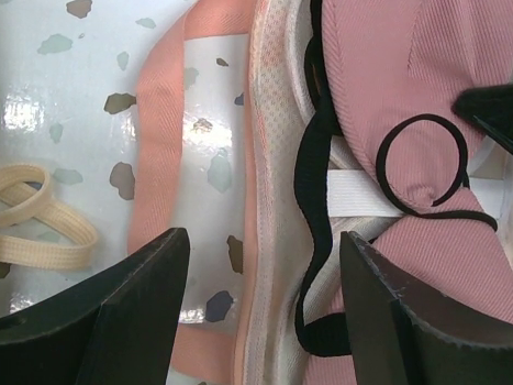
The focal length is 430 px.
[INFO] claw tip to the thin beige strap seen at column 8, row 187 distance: 10.4 centimeters
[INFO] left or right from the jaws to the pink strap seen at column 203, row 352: left
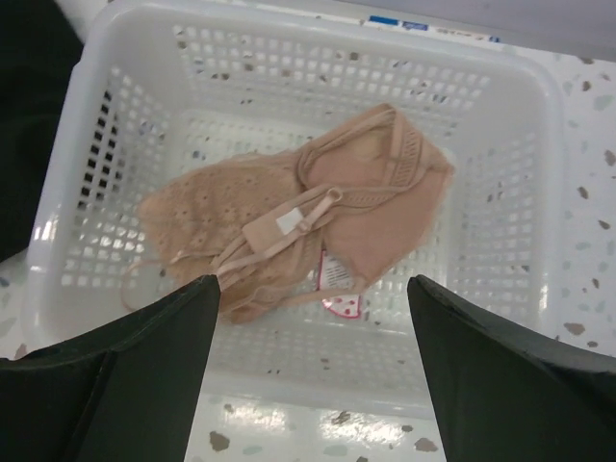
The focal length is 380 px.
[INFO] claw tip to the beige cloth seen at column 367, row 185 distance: 19.9 centimeters
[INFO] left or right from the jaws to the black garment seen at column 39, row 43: left
